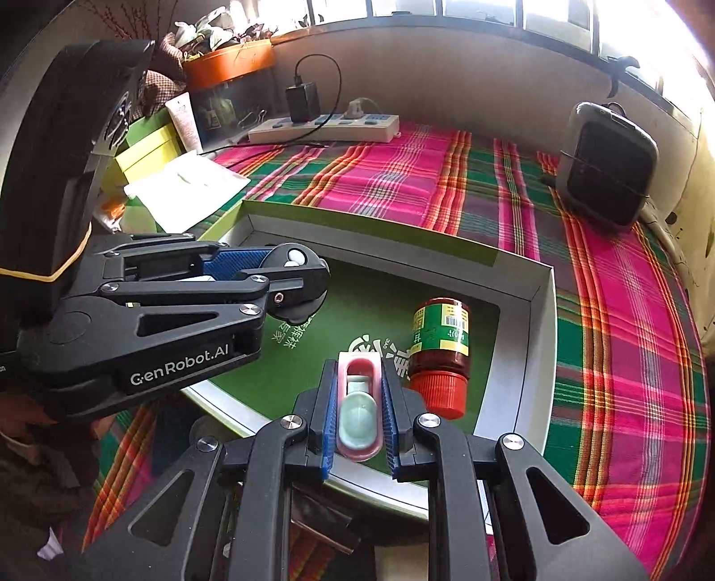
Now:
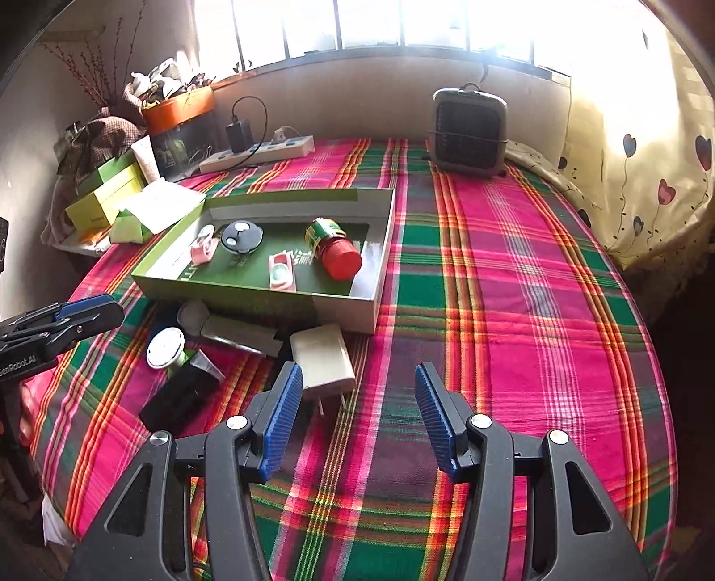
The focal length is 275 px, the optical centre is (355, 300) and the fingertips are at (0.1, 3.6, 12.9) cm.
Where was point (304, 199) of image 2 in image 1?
[402, 239]
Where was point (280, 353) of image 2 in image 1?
[356, 551]
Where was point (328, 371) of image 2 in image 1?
out of view
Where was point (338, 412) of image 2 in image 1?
out of view
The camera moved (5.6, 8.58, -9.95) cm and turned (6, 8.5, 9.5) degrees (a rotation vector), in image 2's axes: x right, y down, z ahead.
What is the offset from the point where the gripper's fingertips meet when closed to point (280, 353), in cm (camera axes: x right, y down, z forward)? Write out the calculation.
Match in image 1: (356, 551)
Lens distortion: too large to triangulate
Depth by eye ~ 17.3 cm
Right of the camera ~ -4.9 cm
Down from the camera ~ 3.5 cm
Offset = (right, down, depth) - fingertips = (-4.9, 3.5, 17.3) - (0.1, 3.6, 12.9) = (-5.0, -0.1, 4.4) cm
Would closing now pinch that exact spot? no
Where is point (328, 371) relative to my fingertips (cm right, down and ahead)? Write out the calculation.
Match in image 1: out of view, so can't triangulate
Depth by eye ~ 15.0 cm
Right of the camera = (x - centre x) * depth / focal length = (328 - 355) * 15.0 / 275 = -1.5 cm
Down from the camera = (y - centre y) * depth / focal length = (371 - 300) * 15.0 / 275 = 3.9 cm
Offset = (right, down, depth) - fingertips = (-1.5, 3.9, 15.0) - (0.1, 3.6, 12.9) = (-1.6, 0.3, 2.1) cm
Would closing now pinch that exact spot? no
